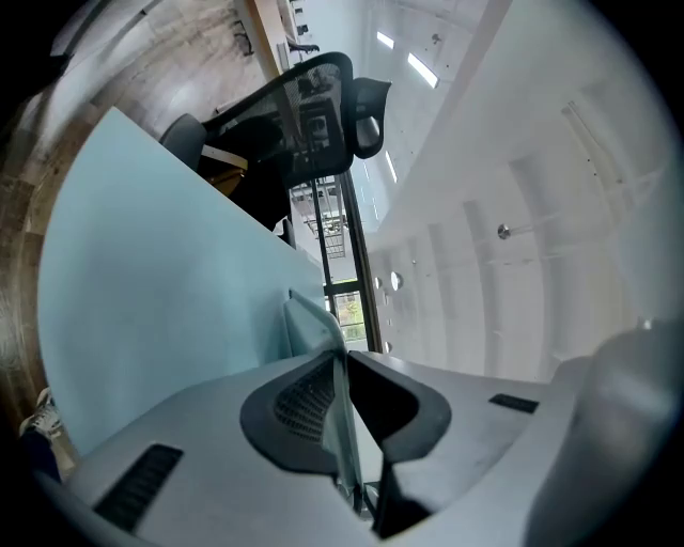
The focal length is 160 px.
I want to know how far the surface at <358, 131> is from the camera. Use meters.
That's 0.546 m.

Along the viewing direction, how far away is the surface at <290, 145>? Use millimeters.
Around 515 mm.

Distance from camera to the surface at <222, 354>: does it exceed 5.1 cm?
yes

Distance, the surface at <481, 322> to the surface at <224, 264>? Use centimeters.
437.4 cm or so.

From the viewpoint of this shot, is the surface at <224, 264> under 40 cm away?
yes

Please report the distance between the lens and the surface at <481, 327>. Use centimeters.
That's 285.7 cm.

